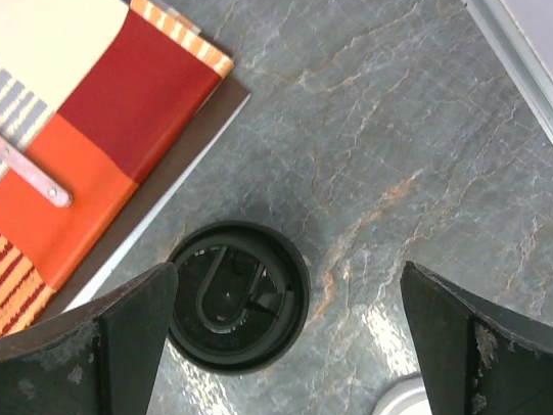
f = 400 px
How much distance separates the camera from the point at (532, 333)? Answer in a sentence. From the lens, the point at (532, 333) is about 7.9 centimetres away.
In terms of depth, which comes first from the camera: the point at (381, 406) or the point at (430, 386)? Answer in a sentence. Of the point at (381, 406) and the point at (430, 386), the camera is closer to the point at (430, 386).
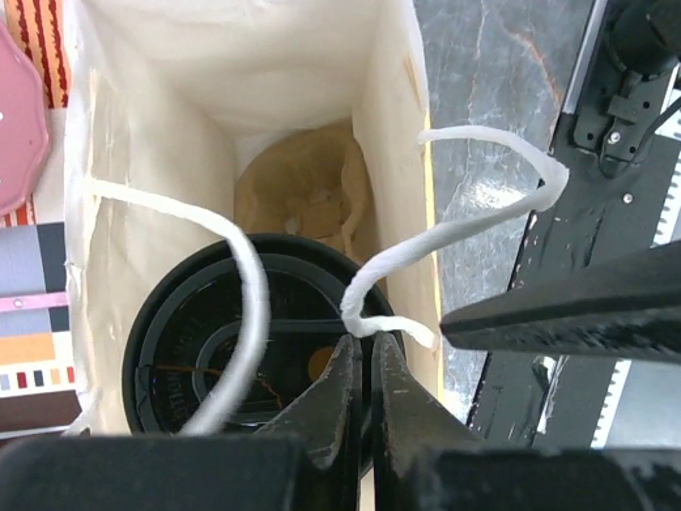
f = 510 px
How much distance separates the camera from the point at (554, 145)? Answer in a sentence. From the lens, the point at (554, 145) is about 43.9 centimetres away.
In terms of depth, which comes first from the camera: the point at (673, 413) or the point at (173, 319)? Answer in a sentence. Of the point at (673, 413) and the point at (173, 319), the camera is closer to the point at (173, 319).
